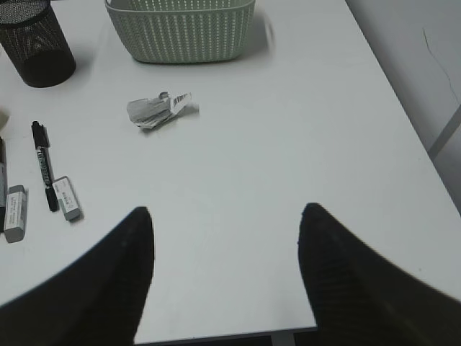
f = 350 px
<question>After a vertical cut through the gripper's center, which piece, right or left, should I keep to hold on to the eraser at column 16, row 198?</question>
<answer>left</answer>
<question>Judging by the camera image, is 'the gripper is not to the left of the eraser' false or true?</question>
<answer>true</answer>
